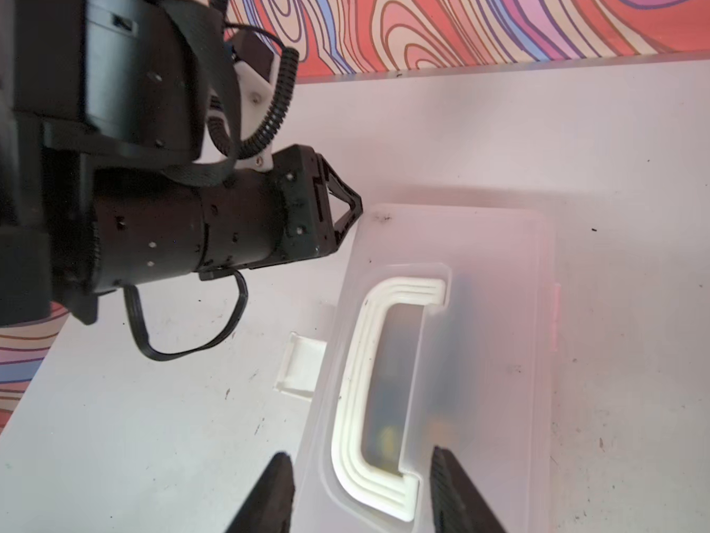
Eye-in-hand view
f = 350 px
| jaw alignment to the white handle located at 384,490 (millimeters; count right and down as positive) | (18, 113) |
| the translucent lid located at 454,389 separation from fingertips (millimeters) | 137 |
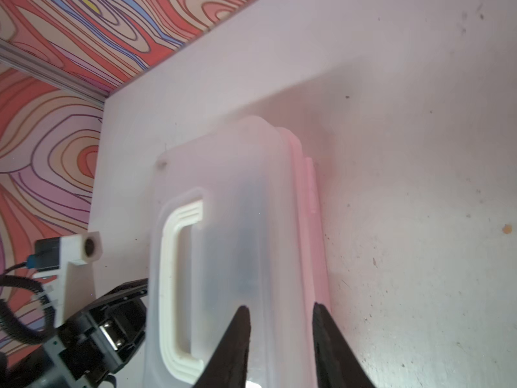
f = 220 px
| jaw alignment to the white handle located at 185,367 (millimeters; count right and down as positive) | (-74, 111) |
